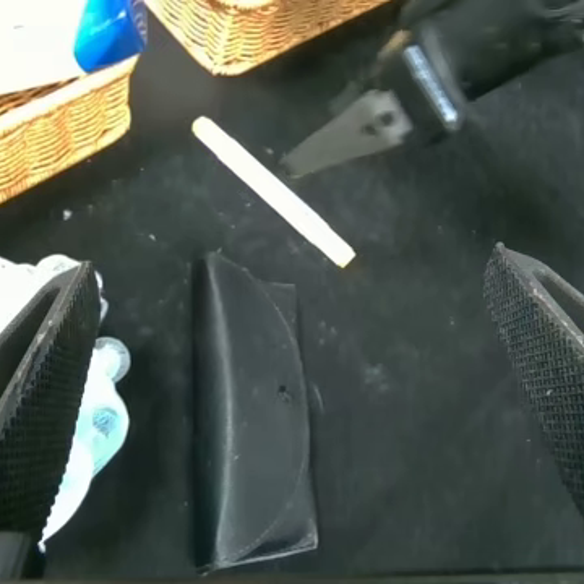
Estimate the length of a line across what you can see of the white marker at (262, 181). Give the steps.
Real span ≈ 15.6 cm
Endpoints: (195, 120), (350, 261)
Span in pixels = sqrt((350 - 195)^2 + (261 - 120)^2) = 210 px
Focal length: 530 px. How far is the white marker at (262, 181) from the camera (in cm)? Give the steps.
Distance = focal length * real span / span in pixels = 530 * 15.6 / 210 = 39.4 cm
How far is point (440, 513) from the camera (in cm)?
32.1
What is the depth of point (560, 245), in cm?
44.0
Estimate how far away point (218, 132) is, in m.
0.39
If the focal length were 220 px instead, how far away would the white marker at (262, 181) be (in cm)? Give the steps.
Distance = focal length * real span / span in pixels = 220 * 15.6 / 210 = 16.3 cm
